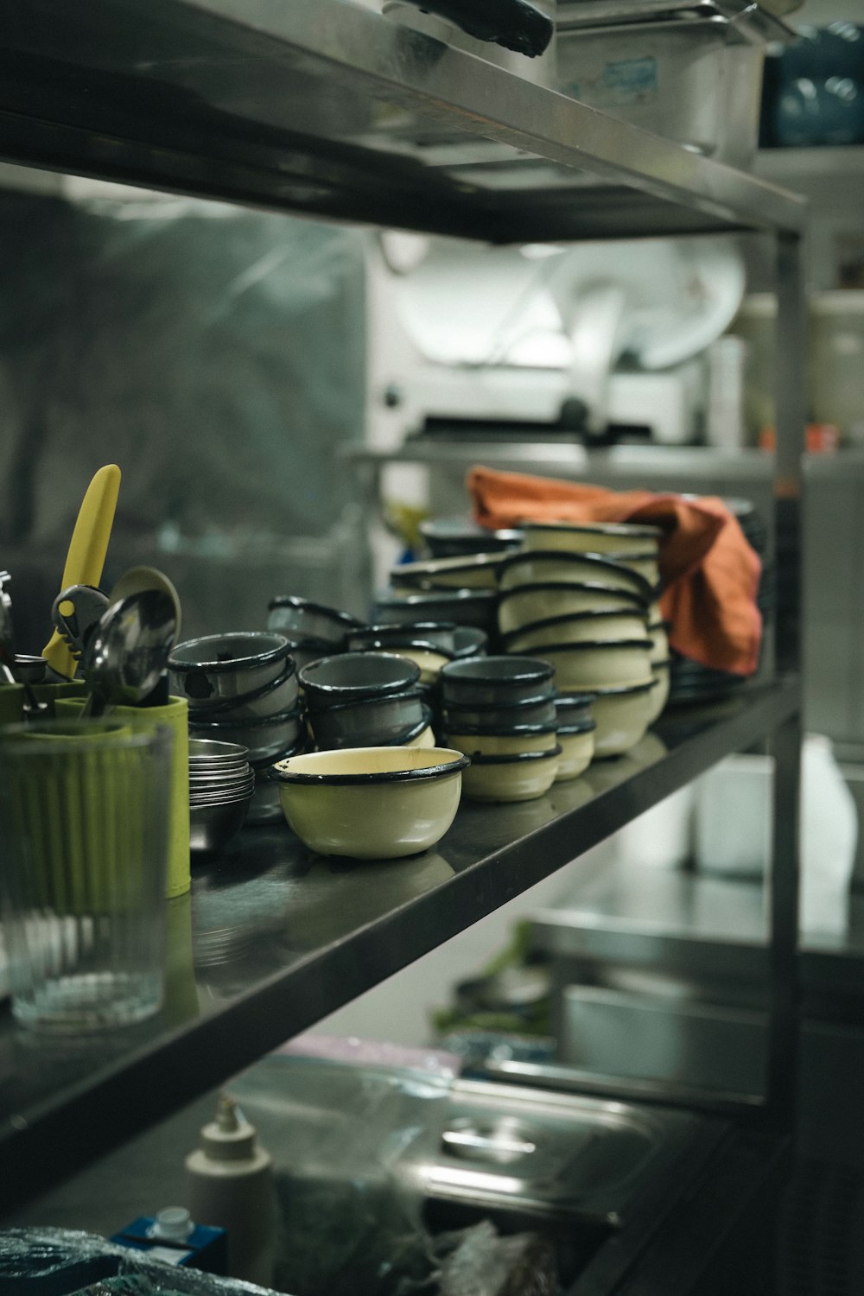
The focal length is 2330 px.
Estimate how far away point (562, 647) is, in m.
2.034
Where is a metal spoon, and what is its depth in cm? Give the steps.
Position in the image: (129, 651)
Opposite edges: (95, 714), (162, 590)
Apparent size = √((162 − 95)² + (714 − 590)²) = 141 px
True size ≈ 9.1 cm
Depth = focal length × true size / apparent size = 2330 × 9.1 / 141 = 150.4 cm
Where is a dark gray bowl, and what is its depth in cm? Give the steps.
Position in the image: (357, 678)
Opposite edges: (302, 684), (419, 669)
Apparent size = √((419 − 302)² + (684 − 669)²) = 118 px
True size ≈ 9.4 cm
Depth = focal length × true size / apparent size = 2330 × 9.4 / 118 = 185.6 cm
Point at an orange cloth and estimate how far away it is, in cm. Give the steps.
Position in the image: (682, 556)
Opposite edges: (473, 468), (760, 616)
Apparent size = √((760 − 473)² + (616 − 468)²) = 323 px
True size ≈ 32.2 cm
Depth = focal length × true size / apparent size = 2330 × 32.2 / 323 = 232.3 cm
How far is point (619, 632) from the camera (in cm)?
206.3
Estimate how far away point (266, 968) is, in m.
1.453
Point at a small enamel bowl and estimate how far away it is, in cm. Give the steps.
Position in the image: (372, 798)
Opposite edges: (282, 803), (460, 793)
Apparent size = √((460 − 282)² + (803 − 793)²) = 178 px
True size ≈ 12.8 cm
Depth = focal length × true size / apparent size = 2330 × 12.8 / 178 = 167.6 cm
